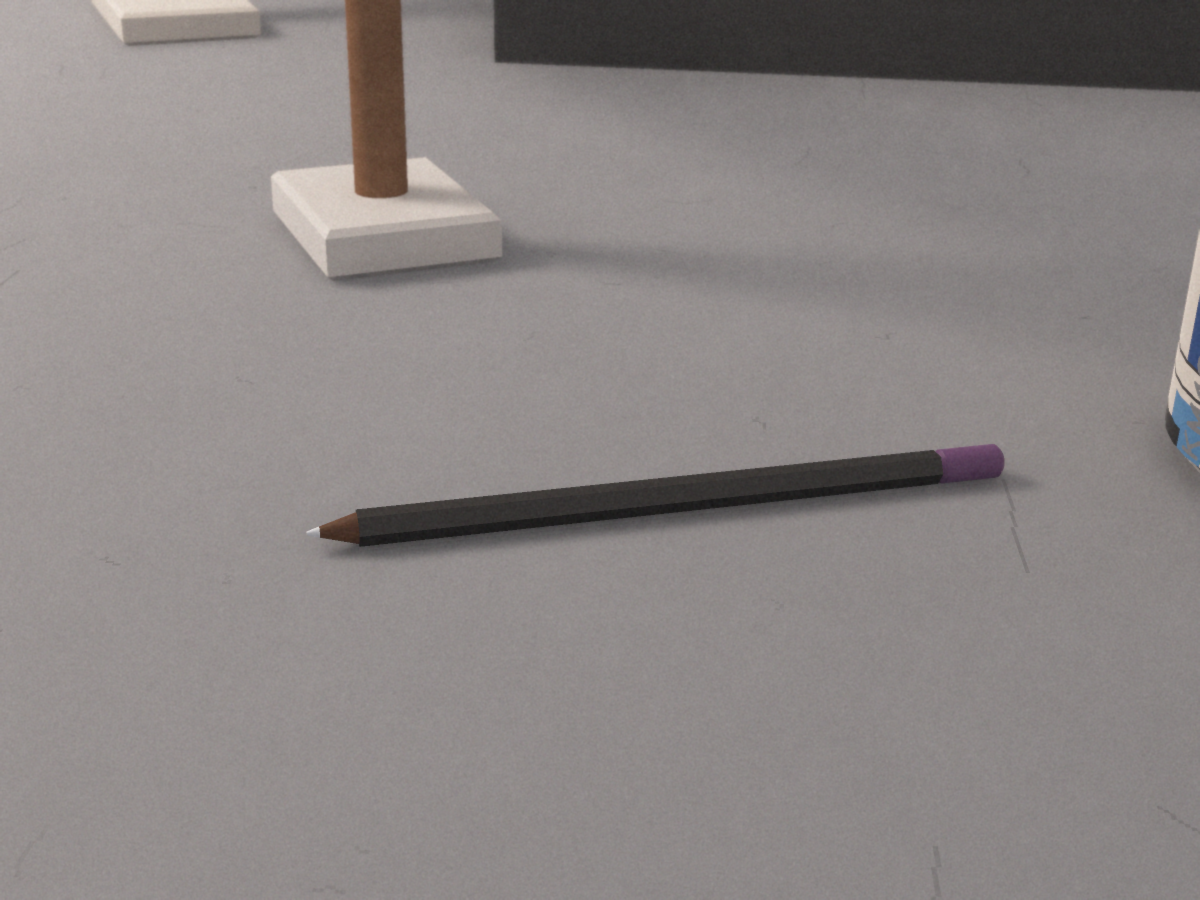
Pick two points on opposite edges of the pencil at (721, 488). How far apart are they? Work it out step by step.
Physical size ≈ 14.6 cm
Endpoints: (307, 533), (1003, 458)
Apparent size = √((1003 − 307)² + (533 − 458)²) = 700 px
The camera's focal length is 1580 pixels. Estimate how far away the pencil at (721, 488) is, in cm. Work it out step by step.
Depth = focal length × physical size ÷ apparent size = 1580 × 14.6 ÷ 700 = 33.0 cm
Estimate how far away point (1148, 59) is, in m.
0.68
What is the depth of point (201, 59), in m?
0.71
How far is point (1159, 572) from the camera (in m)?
0.30
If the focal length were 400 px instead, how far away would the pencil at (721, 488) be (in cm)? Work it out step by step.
Depth = focal length × physical size ÷ apparent size = 400 × 14.6 ÷ 700 = 8.3 cm
